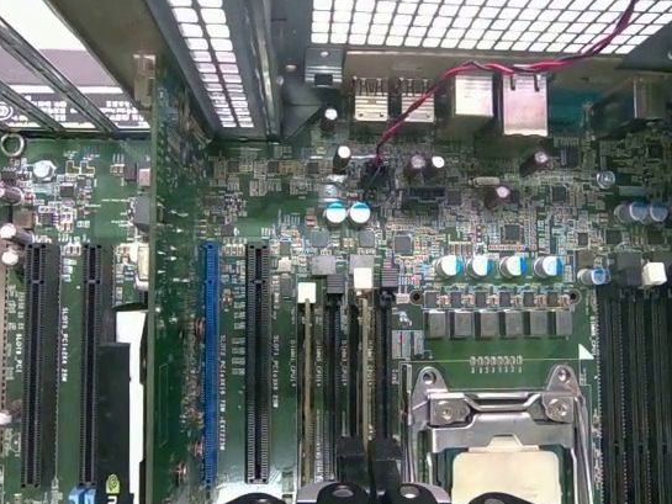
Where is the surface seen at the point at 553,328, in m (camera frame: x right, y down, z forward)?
(0.088, 0.031, 0.197)

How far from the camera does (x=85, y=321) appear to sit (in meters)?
0.183

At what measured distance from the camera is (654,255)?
0.674 feet

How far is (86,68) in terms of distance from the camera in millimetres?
139

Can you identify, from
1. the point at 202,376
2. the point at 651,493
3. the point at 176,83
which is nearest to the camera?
the point at 176,83

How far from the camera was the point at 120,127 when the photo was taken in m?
0.189

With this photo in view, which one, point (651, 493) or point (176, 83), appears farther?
point (651, 493)

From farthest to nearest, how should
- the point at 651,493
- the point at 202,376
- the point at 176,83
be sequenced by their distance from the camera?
the point at 651,493 > the point at 202,376 > the point at 176,83

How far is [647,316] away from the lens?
7.87 inches

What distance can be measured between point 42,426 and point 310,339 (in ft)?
0.343

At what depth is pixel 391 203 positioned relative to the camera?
0.200 metres

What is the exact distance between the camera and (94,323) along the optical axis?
0.183m

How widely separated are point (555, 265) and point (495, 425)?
0.068 meters

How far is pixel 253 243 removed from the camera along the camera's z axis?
188 mm

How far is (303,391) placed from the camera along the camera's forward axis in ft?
0.617

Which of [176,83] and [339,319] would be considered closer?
[176,83]

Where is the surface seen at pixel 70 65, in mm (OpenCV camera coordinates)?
(-75, -53, 138)

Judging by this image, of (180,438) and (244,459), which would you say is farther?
(244,459)

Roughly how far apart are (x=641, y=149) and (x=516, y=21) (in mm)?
100

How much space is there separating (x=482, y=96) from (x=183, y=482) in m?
0.163

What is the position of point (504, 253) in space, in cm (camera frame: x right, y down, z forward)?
(7.0, 0.1, 20.1)

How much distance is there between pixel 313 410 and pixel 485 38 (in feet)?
0.478

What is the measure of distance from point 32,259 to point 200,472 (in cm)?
9.9
